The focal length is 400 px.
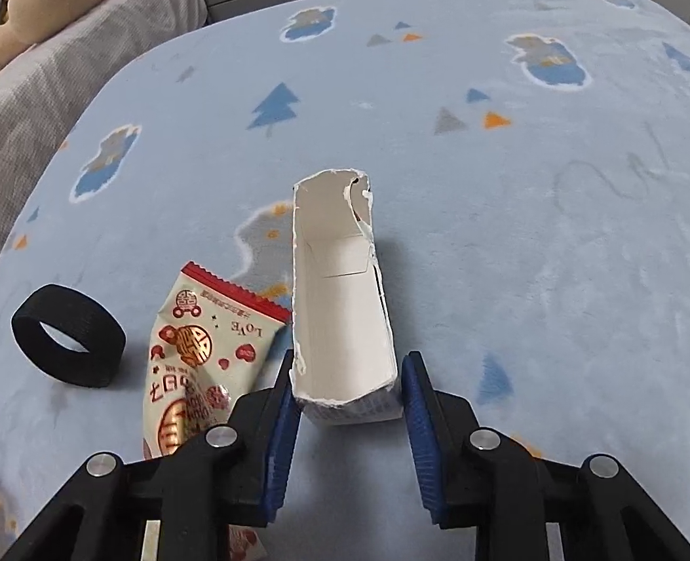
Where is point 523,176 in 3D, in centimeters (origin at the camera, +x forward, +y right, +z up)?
(17.6, 8.6, 4.9)

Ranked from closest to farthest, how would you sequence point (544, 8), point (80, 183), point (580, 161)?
point (580, 161)
point (80, 183)
point (544, 8)

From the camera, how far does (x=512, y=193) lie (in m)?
0.172

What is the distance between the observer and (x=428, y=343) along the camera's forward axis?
143 mm

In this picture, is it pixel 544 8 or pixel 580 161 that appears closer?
pixel 580 161

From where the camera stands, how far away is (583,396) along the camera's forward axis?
0.118 m

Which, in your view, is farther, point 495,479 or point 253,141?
point 253,141

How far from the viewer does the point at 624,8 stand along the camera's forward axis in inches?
10.88

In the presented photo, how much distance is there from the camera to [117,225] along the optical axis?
21.8 centimetres

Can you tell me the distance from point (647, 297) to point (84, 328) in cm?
22.6

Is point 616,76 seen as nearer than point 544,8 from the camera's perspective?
Yes

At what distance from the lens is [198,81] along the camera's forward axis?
0.306 m

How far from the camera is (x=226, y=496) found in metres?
0.066

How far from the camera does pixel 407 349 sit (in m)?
0.143

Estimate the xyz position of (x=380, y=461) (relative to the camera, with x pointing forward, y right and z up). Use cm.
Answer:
(12.3, 1.1, -6.0)

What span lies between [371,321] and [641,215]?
0.143 m

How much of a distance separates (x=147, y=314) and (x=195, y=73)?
255 millimetres

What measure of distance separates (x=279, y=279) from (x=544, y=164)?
5.50 inches

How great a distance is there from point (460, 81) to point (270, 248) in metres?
0.163

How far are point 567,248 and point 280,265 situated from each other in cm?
12.4

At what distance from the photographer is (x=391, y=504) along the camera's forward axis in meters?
0.115

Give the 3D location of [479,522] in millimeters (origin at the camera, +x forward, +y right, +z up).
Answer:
(67, 27, -49)

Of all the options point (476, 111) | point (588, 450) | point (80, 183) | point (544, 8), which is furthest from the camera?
point (544, 8)
